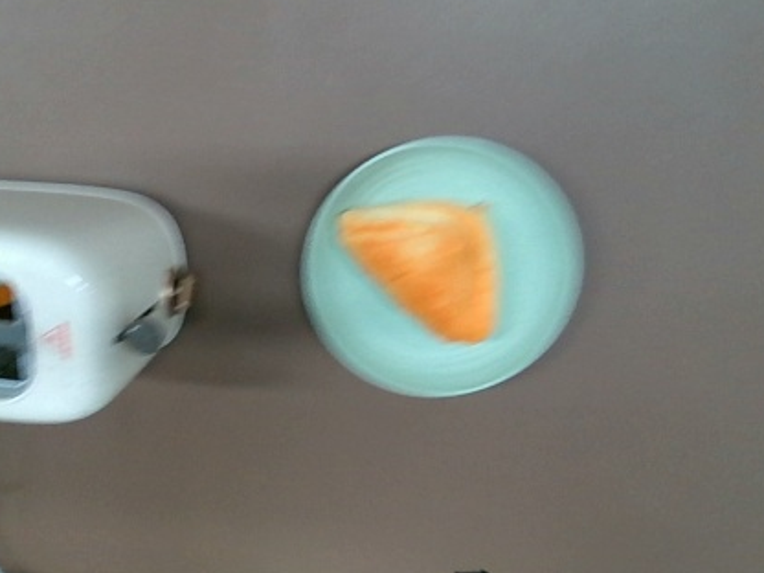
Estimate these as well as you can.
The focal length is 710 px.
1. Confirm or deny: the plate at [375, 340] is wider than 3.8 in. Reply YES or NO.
YES.
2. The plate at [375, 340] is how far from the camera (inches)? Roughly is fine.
It's 22 in away.
